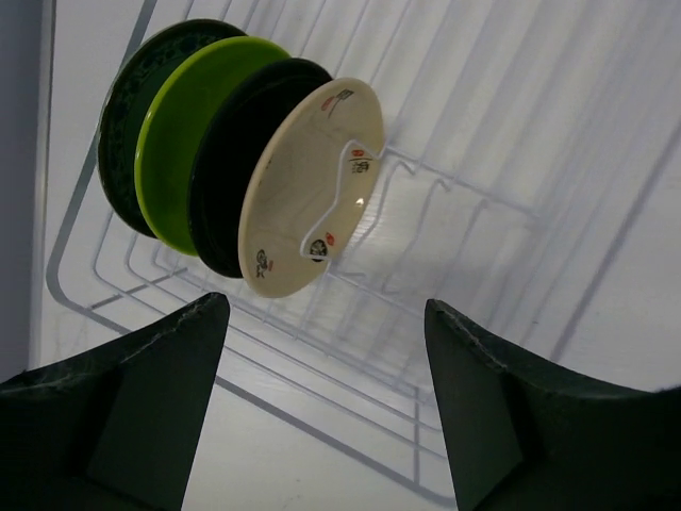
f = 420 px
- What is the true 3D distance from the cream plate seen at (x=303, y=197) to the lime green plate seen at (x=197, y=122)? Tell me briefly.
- roughly 79 millimetres
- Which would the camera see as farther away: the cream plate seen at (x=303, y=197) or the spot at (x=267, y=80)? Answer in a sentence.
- I'd go with the cream plate seen at (x=303, y=197).
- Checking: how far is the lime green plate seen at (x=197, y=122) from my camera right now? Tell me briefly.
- 242 millimetres, roughly.
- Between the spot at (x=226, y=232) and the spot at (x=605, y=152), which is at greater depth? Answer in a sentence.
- The spot at (x=605, y=152) is the more distant one.
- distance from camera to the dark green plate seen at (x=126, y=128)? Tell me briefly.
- About 239 millimetres from the camera.
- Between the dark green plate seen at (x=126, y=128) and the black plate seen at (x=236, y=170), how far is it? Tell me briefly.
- Roughly 67 millimetres.
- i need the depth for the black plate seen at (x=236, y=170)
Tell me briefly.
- Depth: 245 millimetres.
